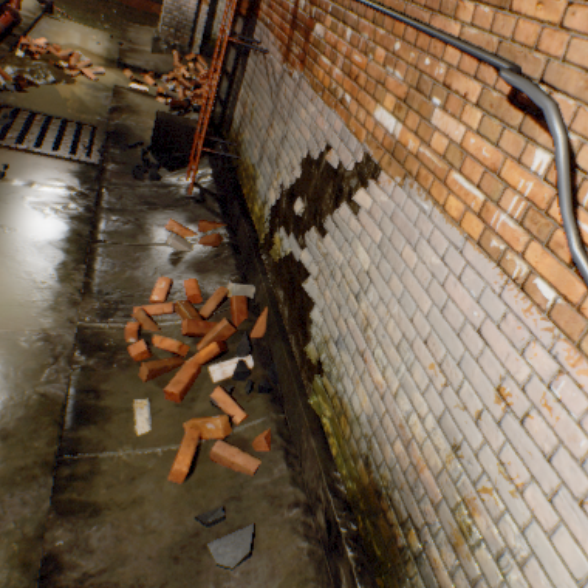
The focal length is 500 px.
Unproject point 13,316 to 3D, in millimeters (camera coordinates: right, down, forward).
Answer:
(-2187, 159, 4207)

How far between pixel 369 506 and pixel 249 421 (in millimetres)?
1139

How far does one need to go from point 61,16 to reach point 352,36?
23.2 m

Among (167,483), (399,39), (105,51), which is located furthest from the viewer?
(105,51)

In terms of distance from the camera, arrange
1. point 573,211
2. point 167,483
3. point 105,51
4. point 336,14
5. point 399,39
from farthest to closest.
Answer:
point 105,51
point 336,14
point 167,483
point 399,39
point 573,211

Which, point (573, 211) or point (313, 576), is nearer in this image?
point (573, 211)

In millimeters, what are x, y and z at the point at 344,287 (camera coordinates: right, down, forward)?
(333, -52, 3133)

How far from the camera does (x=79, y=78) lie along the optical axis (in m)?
9.27

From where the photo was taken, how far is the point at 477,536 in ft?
6.19

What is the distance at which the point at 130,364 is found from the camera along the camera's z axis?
3952mm

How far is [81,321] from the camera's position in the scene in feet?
13.8

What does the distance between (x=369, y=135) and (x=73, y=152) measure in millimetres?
5160

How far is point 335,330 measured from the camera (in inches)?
126

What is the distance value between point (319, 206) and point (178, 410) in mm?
1769

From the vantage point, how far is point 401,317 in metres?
2.50

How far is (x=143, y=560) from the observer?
2847 mm

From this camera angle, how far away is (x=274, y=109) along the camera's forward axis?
4.94 meters

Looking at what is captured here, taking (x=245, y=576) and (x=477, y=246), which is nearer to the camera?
(x=477, y=246)

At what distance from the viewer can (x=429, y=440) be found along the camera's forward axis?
221cm

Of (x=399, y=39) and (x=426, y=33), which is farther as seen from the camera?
(x=399, y=39)

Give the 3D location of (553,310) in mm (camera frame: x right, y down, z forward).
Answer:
(890, 54, 1610)

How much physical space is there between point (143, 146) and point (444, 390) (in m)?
6.40

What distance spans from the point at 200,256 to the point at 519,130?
3.80 meters
